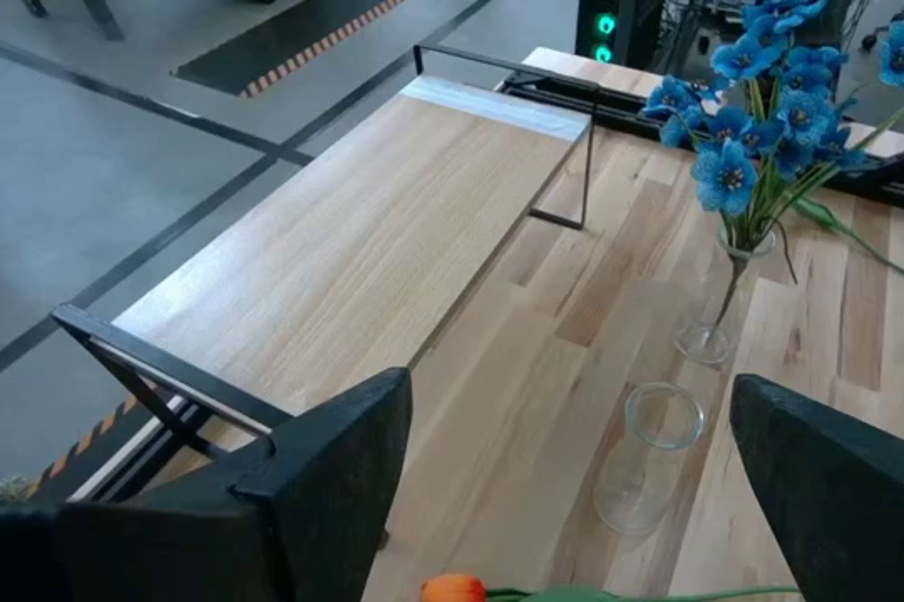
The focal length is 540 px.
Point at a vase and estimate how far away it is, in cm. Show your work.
Position in the image: (636, 482)
Edge pixels: (617, 445), (679, 473)
Span in pixels = √((679 − 617)² + (473 − 445)²) = 68 px
Real span ≈ 5.6 cm
Depth = focal length × real span ÷ span in pixels = 540 × 5.6 ÷ 68 = 44.5 cm
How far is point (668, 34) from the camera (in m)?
2.345
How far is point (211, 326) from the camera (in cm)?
35.3
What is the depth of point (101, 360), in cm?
35.4
